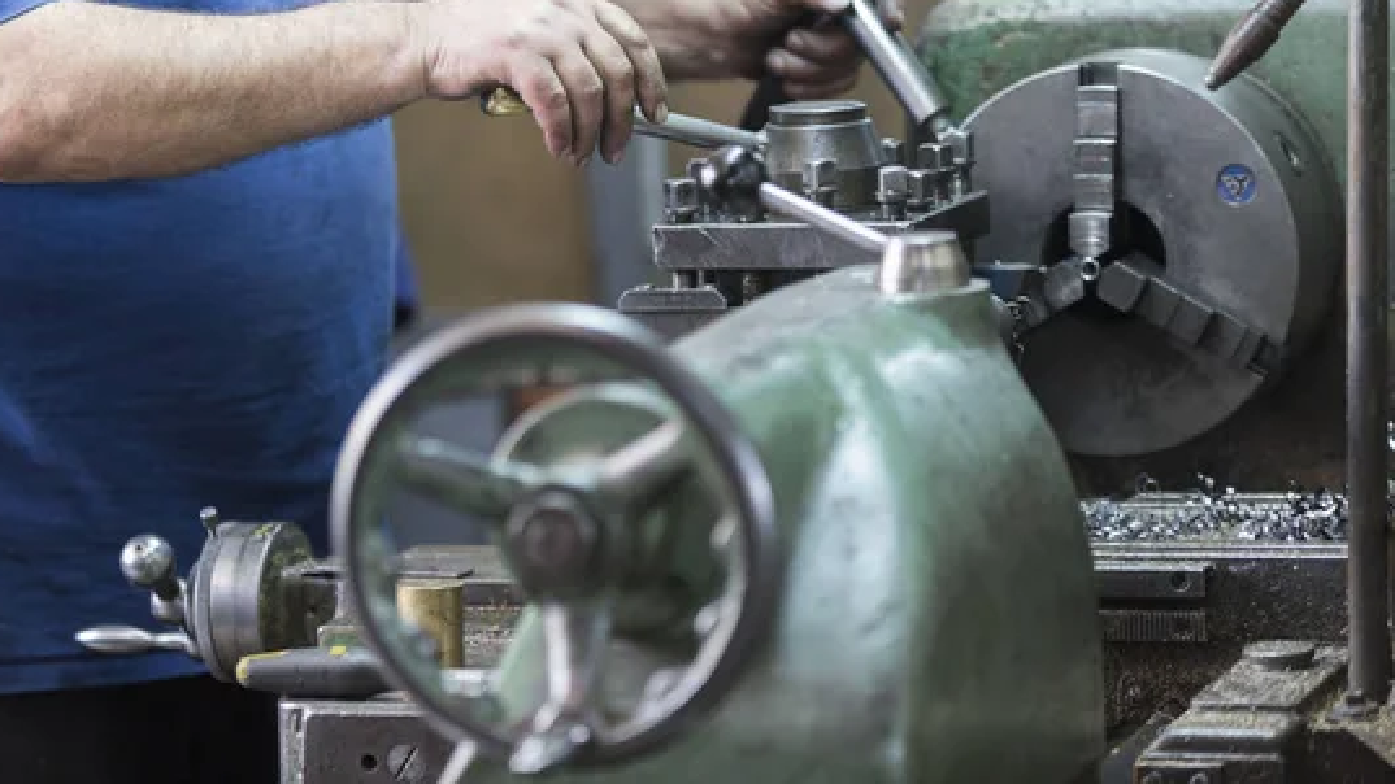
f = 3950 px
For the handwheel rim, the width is eighteen centimetres.
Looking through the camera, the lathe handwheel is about one hundred sixty centimetres away.
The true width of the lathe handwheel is nineteen centimetres.
